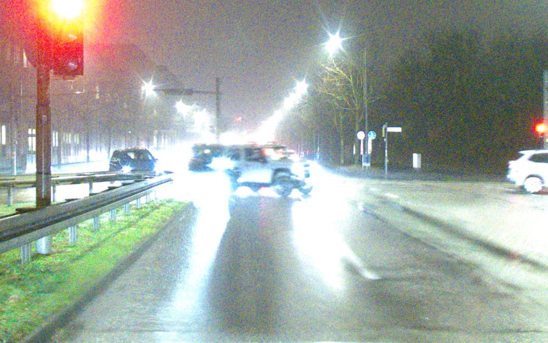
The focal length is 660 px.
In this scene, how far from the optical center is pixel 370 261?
965 cm

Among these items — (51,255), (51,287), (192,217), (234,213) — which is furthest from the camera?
(234,213)

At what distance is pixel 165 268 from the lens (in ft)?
29.3

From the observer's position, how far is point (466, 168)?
5149cm

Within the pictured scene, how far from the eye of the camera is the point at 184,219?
14.7m

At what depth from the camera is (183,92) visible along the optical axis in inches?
1785

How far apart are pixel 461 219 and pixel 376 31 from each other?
42.3 m

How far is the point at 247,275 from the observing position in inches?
334

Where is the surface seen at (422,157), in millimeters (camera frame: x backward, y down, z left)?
(-53540, -1108, -12135)

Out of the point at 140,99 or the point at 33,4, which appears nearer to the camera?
the point at 33,4

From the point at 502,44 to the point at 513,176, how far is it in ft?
110

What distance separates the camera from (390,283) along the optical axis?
7967mm

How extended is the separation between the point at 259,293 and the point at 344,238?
4.92 meters

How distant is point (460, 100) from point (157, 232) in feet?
186

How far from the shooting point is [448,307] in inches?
272

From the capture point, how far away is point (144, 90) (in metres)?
45.2

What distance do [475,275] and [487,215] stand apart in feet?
27.2

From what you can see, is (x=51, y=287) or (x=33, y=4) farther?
(x=33, y=4)

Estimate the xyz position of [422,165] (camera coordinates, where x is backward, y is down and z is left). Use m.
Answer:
(-53.44, -0.43, -12.11)

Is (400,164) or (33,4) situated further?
(400,164)

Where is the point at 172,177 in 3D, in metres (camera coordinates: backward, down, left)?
(-17.11, 0.15, 2.64)

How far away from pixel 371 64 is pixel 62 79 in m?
52.2

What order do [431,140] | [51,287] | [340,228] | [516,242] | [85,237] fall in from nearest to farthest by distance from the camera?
1. [51,287]
2. [85,237]
3. [516,242]
4. [340,228]
5. [431,140]
